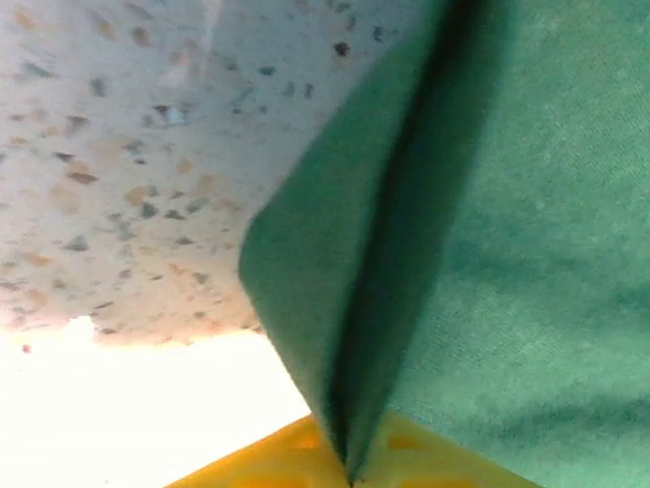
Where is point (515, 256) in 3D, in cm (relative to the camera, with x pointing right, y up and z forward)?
(4.2, -0.3, 11.9)

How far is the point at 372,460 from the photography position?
7.2 centimetres

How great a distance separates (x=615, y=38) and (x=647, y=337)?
0.088 m

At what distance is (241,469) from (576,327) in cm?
10.0

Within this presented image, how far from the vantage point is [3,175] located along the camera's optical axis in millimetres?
78

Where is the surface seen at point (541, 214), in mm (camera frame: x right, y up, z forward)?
(47, 6, 115)

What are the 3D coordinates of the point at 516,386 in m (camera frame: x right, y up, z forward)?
(0.049, -0.037, 0.138)

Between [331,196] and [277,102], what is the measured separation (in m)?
0.018

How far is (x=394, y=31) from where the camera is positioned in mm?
88

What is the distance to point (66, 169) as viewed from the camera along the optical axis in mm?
80

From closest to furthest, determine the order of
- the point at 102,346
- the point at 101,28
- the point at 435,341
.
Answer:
1. the point at 101,28
2. the point at 102,346
3. the point at 435,341

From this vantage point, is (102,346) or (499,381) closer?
(102,346)

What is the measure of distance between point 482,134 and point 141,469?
93mm

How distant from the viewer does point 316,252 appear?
3.74 inches

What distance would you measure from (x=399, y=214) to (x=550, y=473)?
11.2 centimetres

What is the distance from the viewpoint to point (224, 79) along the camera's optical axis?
82mm

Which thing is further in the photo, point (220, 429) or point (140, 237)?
point (220, 429)

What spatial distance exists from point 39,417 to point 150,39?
0.067m

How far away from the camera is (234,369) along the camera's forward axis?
106 millimetres

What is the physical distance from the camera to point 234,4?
3.08 inches

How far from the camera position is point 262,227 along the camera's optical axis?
94 millimetres

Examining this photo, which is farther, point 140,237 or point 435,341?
point 435,341

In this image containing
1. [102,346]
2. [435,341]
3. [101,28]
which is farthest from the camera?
[435,341]
